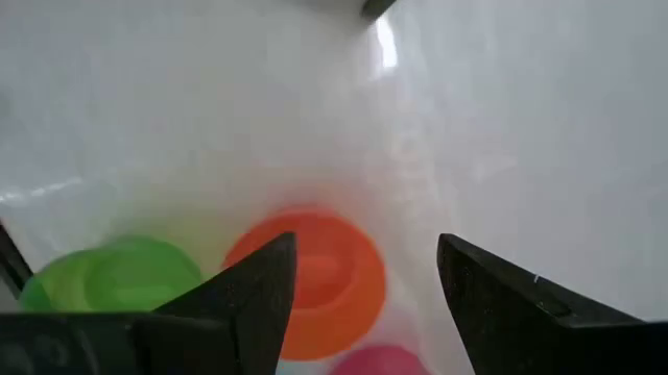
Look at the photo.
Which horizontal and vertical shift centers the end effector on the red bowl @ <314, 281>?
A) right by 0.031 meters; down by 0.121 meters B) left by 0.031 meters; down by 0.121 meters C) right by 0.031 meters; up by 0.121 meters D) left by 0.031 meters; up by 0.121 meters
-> B)
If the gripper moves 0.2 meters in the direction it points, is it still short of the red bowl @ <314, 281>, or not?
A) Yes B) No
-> B)
